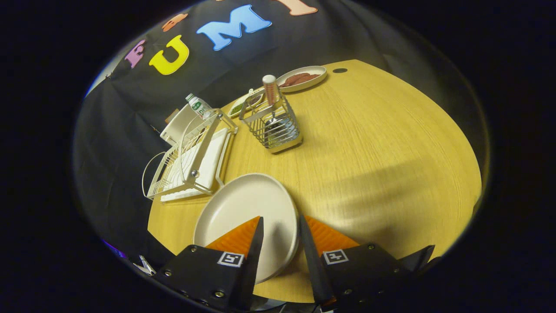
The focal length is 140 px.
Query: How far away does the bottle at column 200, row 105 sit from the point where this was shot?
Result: 45.8 cm.
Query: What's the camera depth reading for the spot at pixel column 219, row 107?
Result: 78.6 cm.
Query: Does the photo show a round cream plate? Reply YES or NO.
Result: YES.
